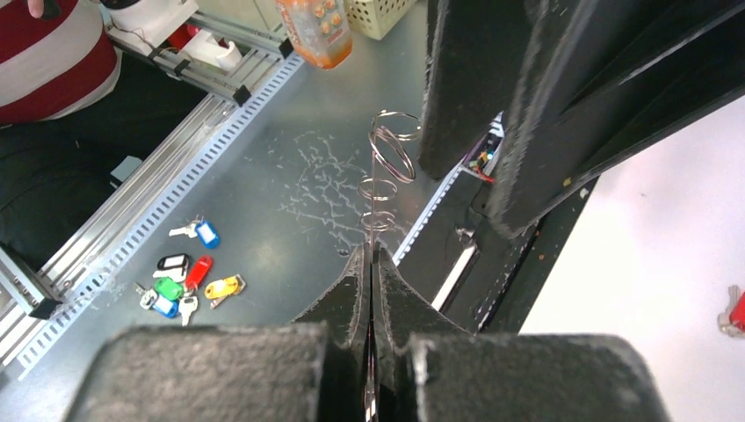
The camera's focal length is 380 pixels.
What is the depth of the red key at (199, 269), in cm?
47.5
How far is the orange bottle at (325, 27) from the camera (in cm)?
60.2
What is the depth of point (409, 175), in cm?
50.3
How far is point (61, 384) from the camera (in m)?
0.482
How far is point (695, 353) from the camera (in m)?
0.368
